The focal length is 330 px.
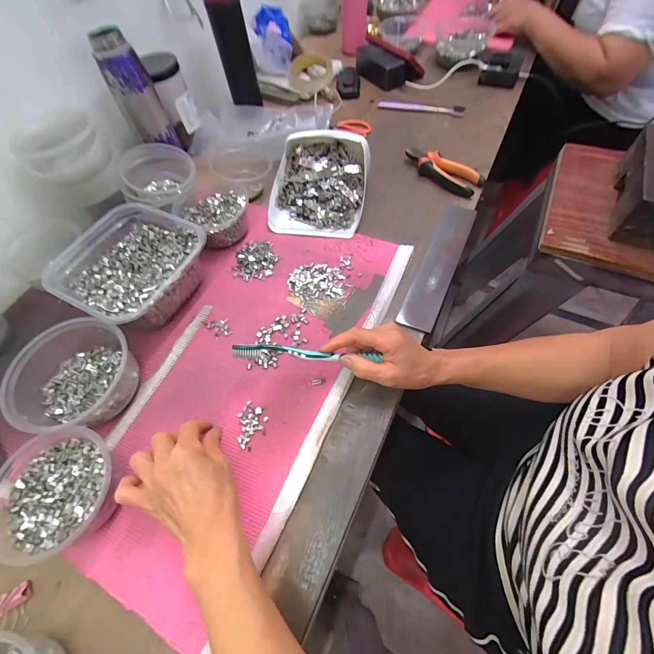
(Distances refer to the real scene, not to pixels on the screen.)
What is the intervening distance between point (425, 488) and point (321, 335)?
13.14 inches

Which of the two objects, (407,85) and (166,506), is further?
(407,85)

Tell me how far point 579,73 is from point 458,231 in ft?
2.15

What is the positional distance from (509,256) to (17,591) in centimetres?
109.7

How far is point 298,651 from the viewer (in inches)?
9.62

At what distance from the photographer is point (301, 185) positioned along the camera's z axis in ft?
1.79

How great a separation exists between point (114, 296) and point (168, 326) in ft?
0.25

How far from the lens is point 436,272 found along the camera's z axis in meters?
0.48

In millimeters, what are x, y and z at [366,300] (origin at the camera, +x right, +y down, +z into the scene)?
(56, -38, 465)

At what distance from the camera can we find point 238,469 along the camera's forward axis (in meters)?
0.37

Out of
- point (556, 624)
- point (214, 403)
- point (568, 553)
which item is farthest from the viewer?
point (214, 403)

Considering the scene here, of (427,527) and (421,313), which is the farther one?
(427,527)

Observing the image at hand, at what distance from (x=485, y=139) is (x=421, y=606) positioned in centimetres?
109.6

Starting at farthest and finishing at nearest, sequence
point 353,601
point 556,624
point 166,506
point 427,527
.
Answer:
1. point 353,601
2. point 427,527
3. point 166,506
4. point 556,624

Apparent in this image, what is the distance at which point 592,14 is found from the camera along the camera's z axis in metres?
0.80

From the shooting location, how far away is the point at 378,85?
0.79 metres

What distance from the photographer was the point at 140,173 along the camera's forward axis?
543mm

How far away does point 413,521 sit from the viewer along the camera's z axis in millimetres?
533

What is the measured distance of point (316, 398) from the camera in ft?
1.32

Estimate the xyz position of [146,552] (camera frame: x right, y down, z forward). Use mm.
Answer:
(-182, 227, 333)

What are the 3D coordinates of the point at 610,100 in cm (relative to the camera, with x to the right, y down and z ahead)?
(69.6, -55.8, 81.2)

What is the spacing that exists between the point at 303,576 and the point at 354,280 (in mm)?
354
